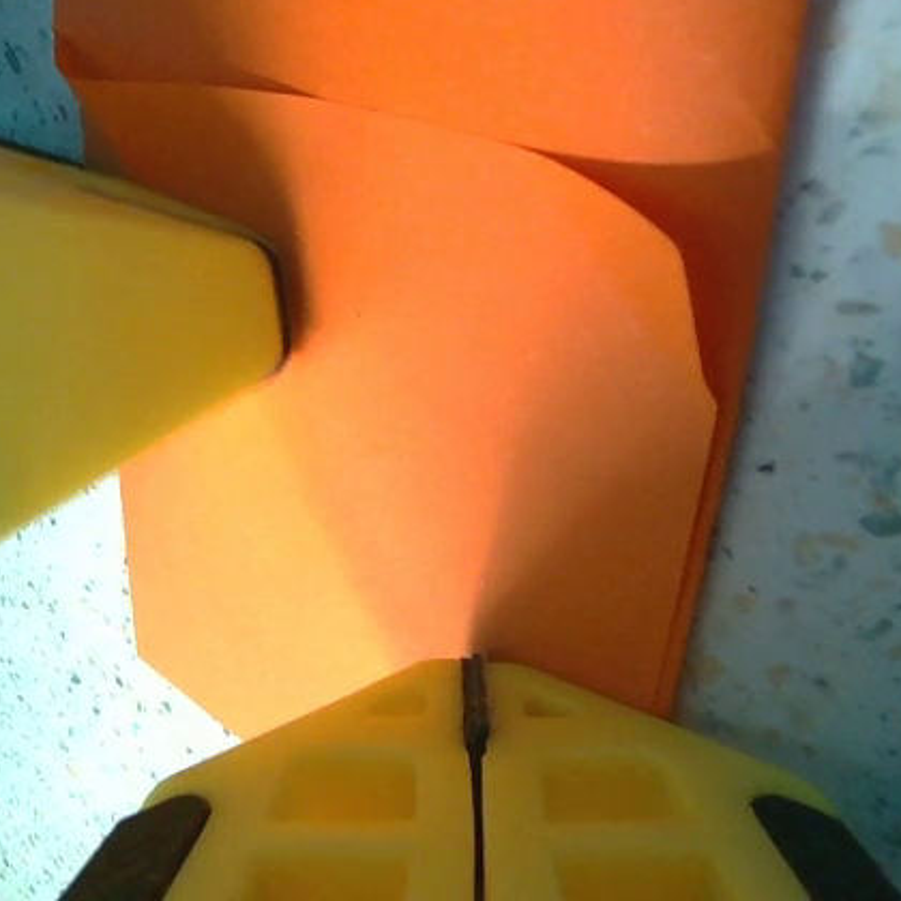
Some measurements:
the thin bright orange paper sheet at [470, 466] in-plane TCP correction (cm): left 0.1, up 2.8
